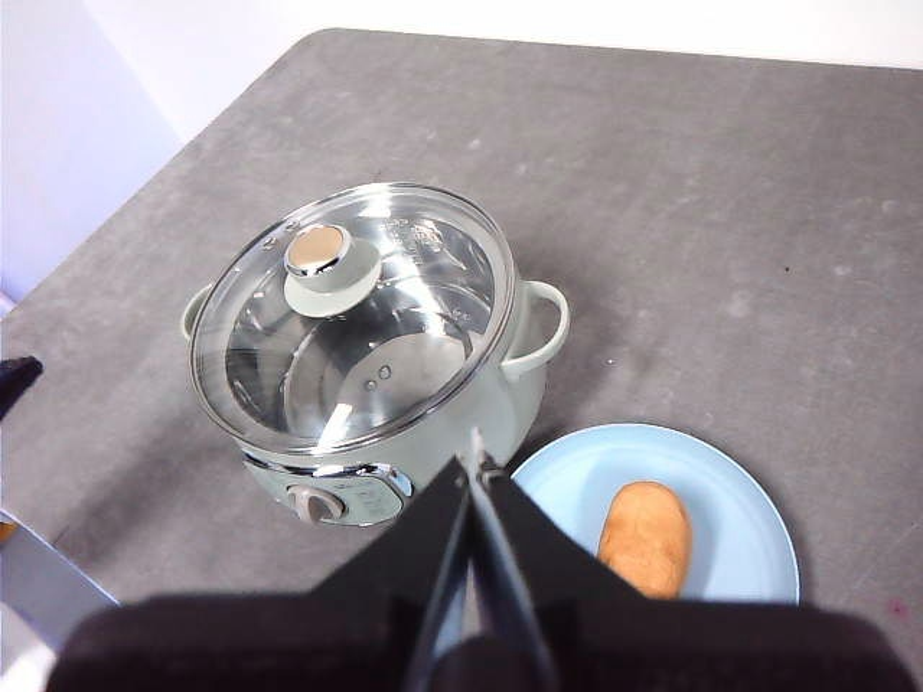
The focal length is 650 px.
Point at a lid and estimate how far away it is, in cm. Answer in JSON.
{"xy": [348, 274], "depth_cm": 42.5}
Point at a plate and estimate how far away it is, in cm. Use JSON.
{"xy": [742, 561], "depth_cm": 42.2}
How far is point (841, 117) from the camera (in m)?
0.631
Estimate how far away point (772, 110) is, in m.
0.661
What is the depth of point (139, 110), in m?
1.454
